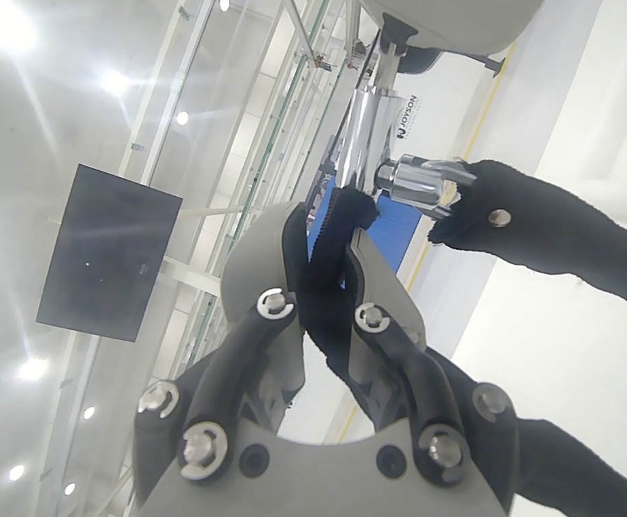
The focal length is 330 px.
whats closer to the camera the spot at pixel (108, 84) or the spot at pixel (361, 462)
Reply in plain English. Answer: Comparing how far the spot at pixel (108, 84) and the spot at pixel (361, 462) are from the camera, the nearer is the spot at pixel (361, 462).
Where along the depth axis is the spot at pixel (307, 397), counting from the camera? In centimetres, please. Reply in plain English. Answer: The photo places the spot at pixel (307, 397) at a depth of 343 cm.
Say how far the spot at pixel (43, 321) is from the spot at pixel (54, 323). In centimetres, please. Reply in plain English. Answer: Measured point to point, the spot at pixel (43, 321) and the spot at pixel (54, 323) are 9 cm apart.
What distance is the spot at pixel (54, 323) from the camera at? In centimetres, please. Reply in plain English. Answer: Relative to the camera, the spot at pixel (54, 323) sits at a depth of 293 cm.
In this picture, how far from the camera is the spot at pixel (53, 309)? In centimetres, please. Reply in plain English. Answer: Relative to the camera, the spot at pixel (53, 309) sits at a depth of 289 cm.
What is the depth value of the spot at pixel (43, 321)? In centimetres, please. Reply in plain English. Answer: The spot at pixel (43, 321) has a depth from the camera of 288 cm.
